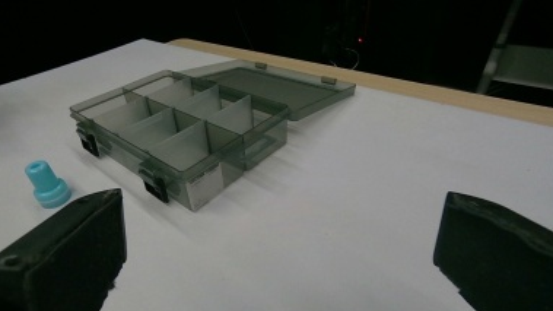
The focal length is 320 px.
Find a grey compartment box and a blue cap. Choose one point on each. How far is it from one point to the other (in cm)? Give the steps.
Grey compartment box: pixel (212, 137), depth ≈ 29.5 cm
Blue cap: pixel (51, 193), depth ≈ 27.0 cm
Gap in the image plane ≈ 14.4 cm
Depth gap = 29.5 - 27.0 = 2.5 cm
Straight-line distance = √(gap in the image plane² + depth gap²) = √(14.4² + 2.5²) = 14.6 cm
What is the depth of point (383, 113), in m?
0.352
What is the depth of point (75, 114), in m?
0.330
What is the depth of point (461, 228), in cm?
7.8
